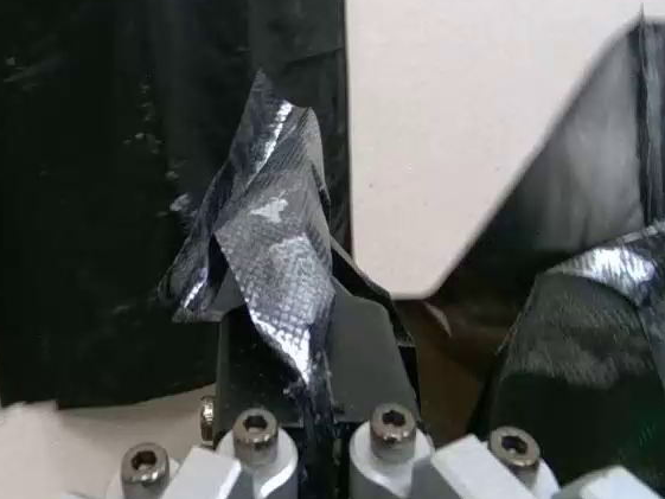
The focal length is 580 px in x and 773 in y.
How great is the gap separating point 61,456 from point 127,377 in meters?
0.08

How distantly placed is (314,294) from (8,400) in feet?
1.21

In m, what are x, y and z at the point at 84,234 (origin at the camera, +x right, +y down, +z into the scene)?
(-0.174, -0.008, 0.386)

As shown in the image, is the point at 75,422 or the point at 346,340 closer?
the point at 346,340

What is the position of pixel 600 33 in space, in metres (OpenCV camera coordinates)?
(0.223, -0.137, 0.521)

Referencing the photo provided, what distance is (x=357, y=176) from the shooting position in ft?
1.76

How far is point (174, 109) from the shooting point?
1.270ft

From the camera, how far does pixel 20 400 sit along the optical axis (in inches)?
15.98

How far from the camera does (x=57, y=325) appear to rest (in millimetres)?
397

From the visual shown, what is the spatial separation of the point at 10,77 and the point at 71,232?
0.287 ft

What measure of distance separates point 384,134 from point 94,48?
0.27 meters

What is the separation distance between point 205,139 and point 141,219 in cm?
6.2

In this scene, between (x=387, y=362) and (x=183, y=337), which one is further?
(x=183, y=337)

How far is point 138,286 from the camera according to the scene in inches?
16.00

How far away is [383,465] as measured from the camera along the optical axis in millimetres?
103

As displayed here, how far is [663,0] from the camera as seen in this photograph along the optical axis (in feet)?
1.73

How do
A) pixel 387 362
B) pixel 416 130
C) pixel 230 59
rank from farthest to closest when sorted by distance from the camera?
pixel 416 130 > pixel 230 59 > pixel 387 362

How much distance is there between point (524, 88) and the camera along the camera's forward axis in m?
0.56

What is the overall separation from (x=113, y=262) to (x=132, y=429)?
0.423ft

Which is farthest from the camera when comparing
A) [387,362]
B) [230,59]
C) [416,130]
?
[416,130]

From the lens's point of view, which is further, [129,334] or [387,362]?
[129,334]

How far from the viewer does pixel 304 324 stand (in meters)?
0.12

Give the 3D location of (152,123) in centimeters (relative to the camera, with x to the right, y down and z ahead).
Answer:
(-12.3, -6.4, 38.3)
